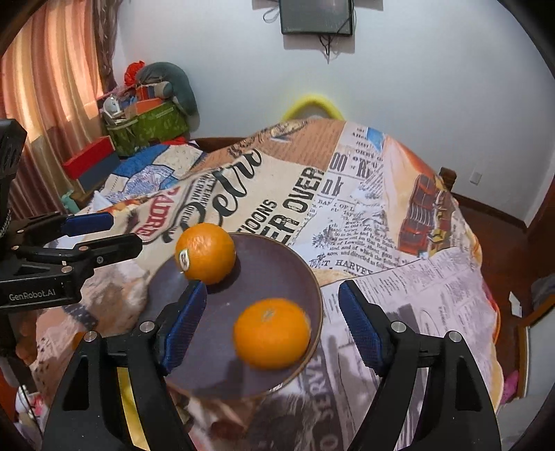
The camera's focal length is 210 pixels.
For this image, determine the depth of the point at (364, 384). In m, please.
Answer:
0.142 metres.
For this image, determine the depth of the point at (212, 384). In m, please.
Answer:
0.148 metres.
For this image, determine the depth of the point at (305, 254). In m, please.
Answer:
0.272 metres.
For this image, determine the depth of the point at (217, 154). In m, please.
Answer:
0.571 metres.
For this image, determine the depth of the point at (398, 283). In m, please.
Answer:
0.215 metres.
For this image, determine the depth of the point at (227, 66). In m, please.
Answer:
1.100 metres.
